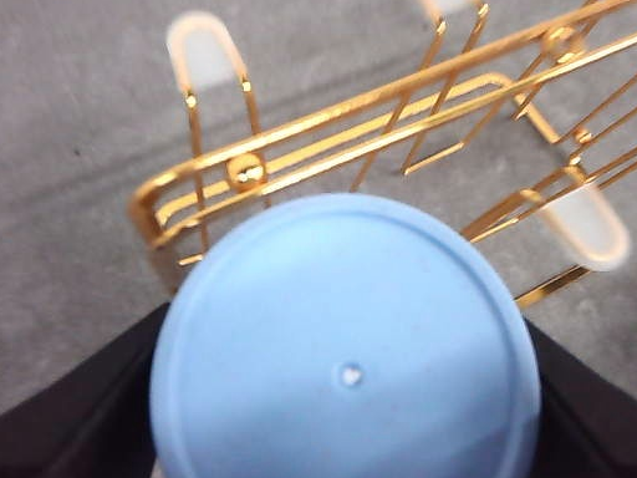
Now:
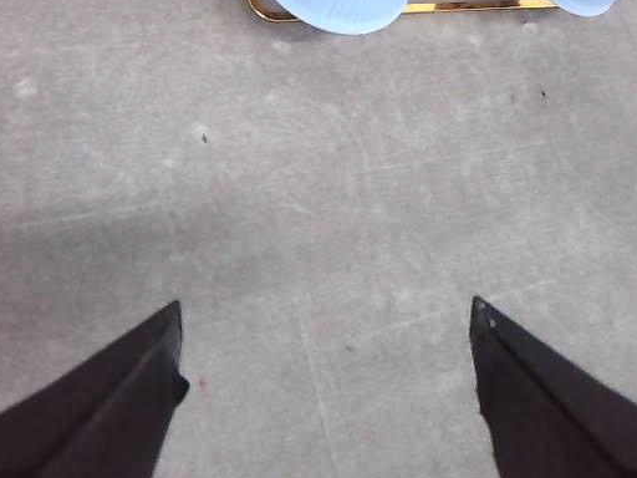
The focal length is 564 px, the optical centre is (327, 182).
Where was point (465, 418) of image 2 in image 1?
out of view
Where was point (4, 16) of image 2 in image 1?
out of view
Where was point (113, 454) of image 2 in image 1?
on the gripper
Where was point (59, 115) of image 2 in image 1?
out of view
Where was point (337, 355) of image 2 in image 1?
out of view
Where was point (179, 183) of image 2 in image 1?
out of view
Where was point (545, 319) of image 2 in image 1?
out of view
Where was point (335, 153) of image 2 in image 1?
out of view
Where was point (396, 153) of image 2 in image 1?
out of view
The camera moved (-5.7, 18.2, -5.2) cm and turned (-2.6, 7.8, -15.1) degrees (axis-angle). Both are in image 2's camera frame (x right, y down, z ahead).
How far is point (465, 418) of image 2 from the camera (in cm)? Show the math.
Same point in image 1: out of view, so can't triangulate
Depth ~ 27.9 cm
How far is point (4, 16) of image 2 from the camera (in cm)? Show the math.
Same point in image 1: out of view, so can't triangulate
Depth ~ 26.3 cm
